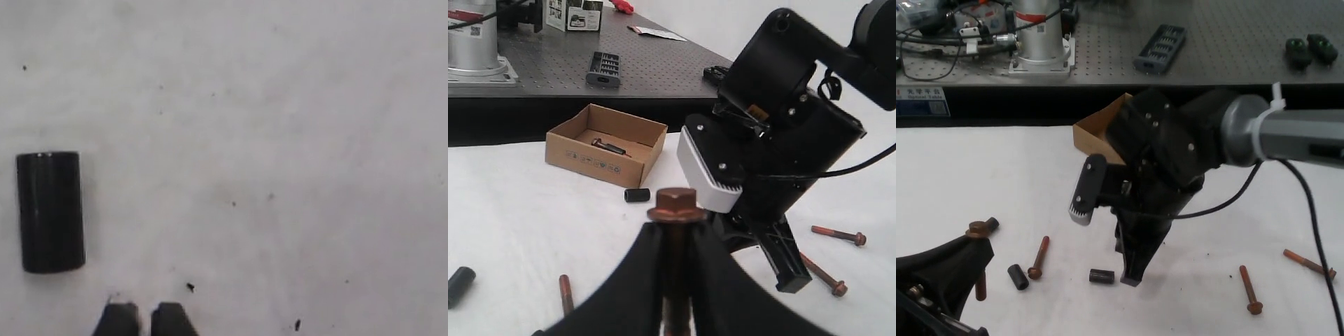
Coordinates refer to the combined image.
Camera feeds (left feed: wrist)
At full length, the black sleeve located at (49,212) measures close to 0.035 meters.
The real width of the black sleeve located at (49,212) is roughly 0.018 meters.
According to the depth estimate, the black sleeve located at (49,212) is 0.157 meters from the camera.
